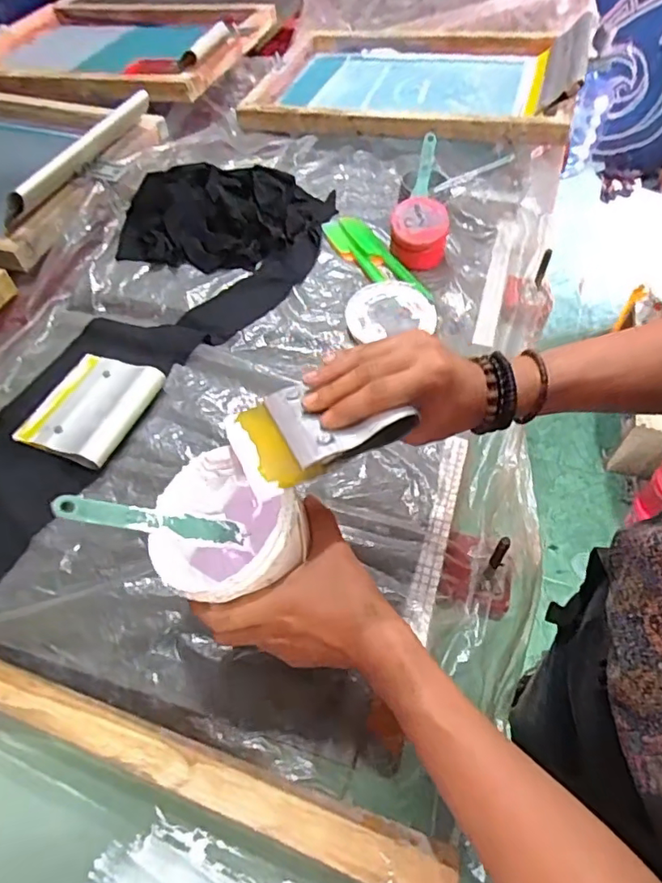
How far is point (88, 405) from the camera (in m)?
0.672
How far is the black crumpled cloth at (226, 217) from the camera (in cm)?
89.3
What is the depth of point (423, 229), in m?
0.814
